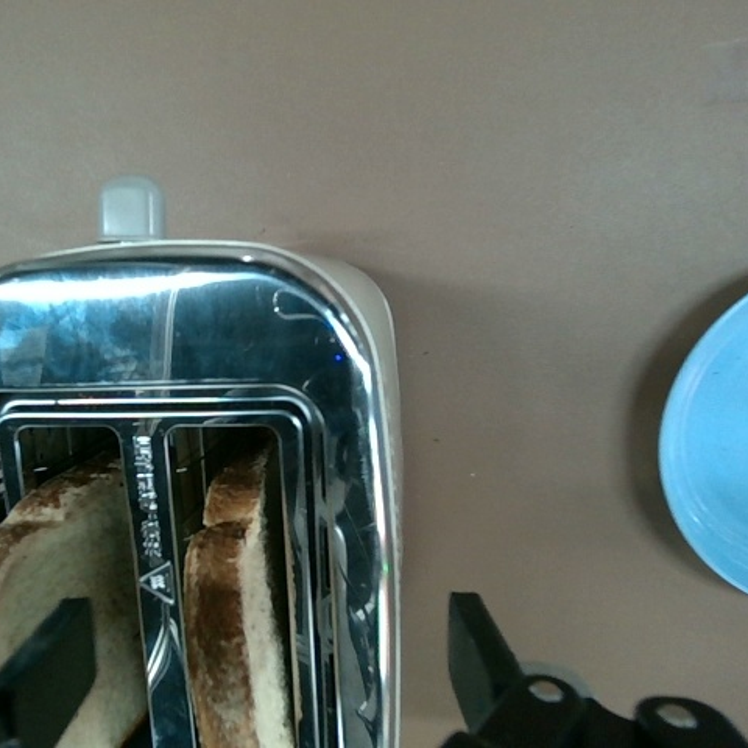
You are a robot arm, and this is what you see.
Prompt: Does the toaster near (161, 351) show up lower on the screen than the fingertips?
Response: no

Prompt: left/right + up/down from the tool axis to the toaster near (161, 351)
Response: left by 3.6 cm; up by 6.9 cm

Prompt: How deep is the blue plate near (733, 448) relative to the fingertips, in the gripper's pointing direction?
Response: 16.9 cm

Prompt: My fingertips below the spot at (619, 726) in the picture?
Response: no

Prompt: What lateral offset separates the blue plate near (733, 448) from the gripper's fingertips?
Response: right by 24.2 cm

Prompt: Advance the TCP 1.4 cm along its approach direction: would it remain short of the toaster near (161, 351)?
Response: yes

